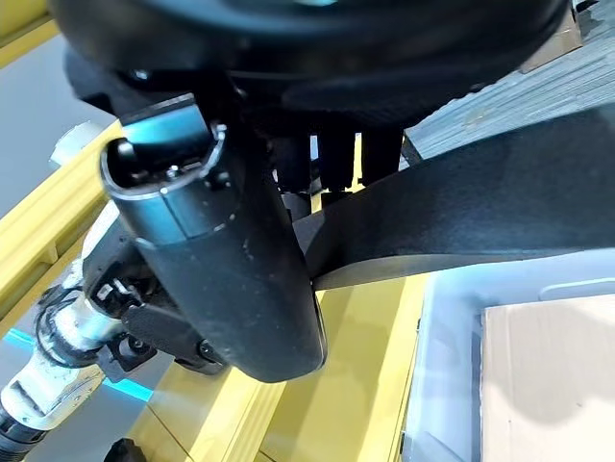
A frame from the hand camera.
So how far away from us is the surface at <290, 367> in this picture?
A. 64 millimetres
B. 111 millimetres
B.
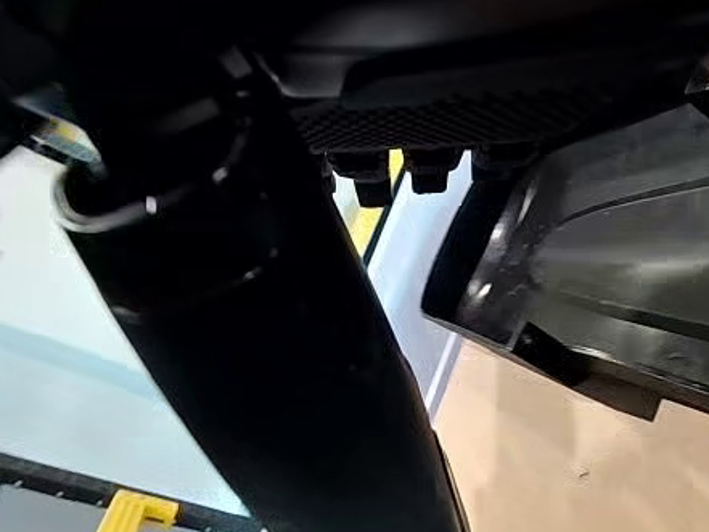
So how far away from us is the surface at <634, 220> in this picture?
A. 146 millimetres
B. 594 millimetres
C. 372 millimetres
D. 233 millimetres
D.
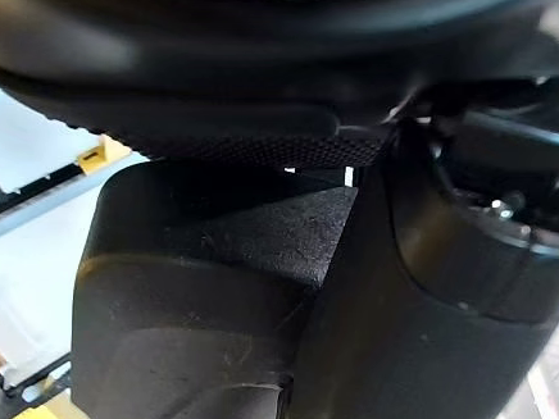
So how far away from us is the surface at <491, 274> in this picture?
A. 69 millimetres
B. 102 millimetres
A.
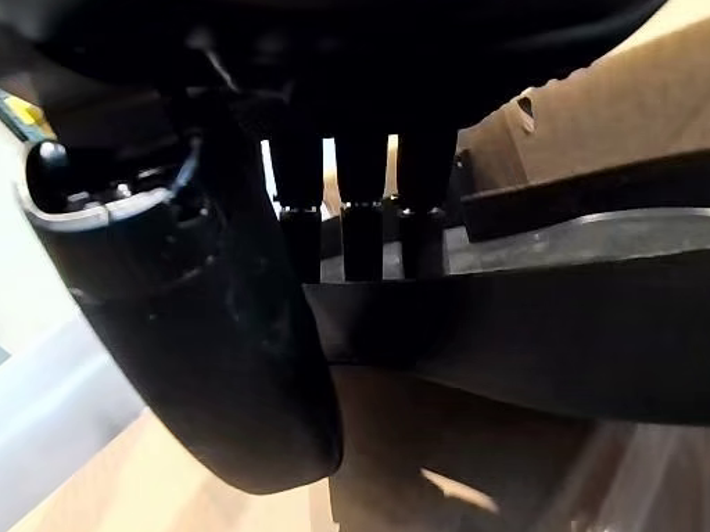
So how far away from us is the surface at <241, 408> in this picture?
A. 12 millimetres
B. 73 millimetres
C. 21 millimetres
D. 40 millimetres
B.
